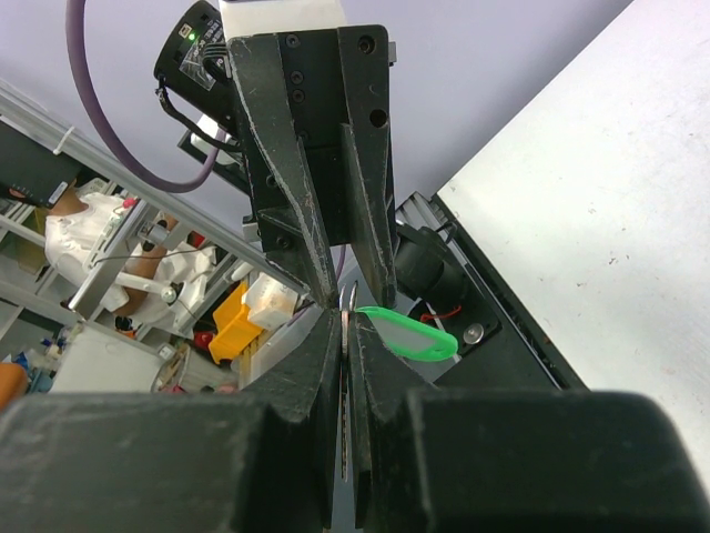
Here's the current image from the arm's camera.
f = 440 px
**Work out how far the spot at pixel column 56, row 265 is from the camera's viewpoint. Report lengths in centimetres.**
139.0 centimetres

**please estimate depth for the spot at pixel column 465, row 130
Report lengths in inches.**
32.0 inches

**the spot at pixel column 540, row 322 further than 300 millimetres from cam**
yes

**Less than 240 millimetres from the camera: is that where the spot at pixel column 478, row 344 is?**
no

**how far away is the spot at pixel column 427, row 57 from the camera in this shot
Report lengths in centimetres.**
72.8 centimetres

